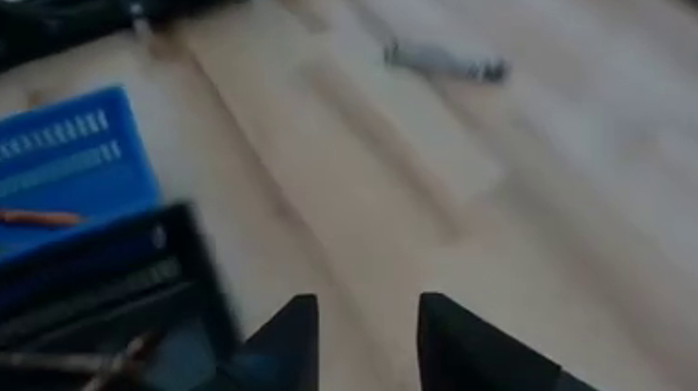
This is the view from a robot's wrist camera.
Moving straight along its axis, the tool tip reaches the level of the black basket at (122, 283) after 20.1 centimeters.
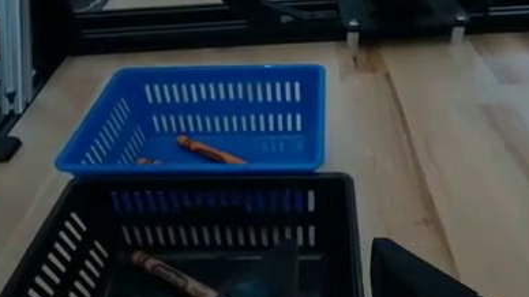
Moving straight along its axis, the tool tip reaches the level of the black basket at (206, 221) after 13.3 centimeters.
